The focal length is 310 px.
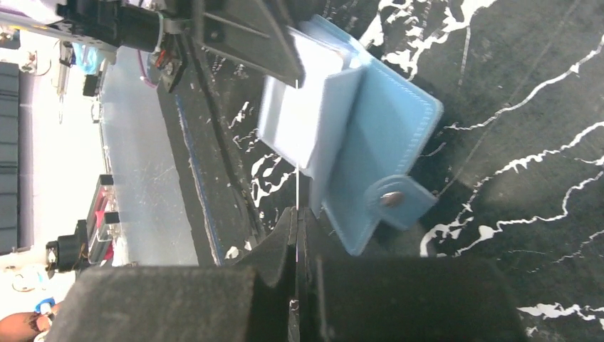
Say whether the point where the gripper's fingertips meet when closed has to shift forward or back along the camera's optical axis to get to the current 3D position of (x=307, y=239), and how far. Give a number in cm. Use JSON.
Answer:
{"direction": "back", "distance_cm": 5.0}

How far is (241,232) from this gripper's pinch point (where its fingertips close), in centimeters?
20.0

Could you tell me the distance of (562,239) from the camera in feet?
0.441

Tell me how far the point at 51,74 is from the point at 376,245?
153.4 centimetres

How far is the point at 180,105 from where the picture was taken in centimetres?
45.4

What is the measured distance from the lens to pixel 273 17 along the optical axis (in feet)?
0.625

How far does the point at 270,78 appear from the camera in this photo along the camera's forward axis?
0.762 ft

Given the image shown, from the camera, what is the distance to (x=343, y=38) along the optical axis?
8.24 inches

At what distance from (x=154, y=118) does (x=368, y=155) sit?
0.477 meters

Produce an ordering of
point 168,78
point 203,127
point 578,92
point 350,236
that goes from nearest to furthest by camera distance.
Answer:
point 578,92, point 350,236, point 203,127, point 168,78

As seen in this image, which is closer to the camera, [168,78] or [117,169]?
[168,78]

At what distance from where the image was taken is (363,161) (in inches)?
7.19

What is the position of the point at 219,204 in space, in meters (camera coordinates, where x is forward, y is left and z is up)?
(0.370, 0.100, -0.036)

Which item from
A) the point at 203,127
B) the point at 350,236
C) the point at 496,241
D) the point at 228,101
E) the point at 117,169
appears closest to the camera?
the point at 496,241

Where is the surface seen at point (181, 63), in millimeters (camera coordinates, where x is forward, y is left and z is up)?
(443, 174, 159)

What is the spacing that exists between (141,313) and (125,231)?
787mm

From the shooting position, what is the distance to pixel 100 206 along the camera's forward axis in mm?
835

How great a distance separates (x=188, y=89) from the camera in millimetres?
436

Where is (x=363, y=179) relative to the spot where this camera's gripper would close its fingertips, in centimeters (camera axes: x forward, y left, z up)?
(3.4, -4.4, 1.5)

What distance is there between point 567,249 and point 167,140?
1.627 ft

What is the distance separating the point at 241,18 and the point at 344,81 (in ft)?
0.277

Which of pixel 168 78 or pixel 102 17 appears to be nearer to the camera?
pixel 102 17

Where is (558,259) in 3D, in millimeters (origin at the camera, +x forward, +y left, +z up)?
(135, -113, -38)

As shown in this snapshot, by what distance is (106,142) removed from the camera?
847 mm

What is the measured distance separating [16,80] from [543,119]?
10.273ft

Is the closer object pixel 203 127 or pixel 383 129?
pixel 383 129

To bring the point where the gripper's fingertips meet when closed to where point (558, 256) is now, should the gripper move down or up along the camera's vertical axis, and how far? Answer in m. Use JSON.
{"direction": "down", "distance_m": 0.019}
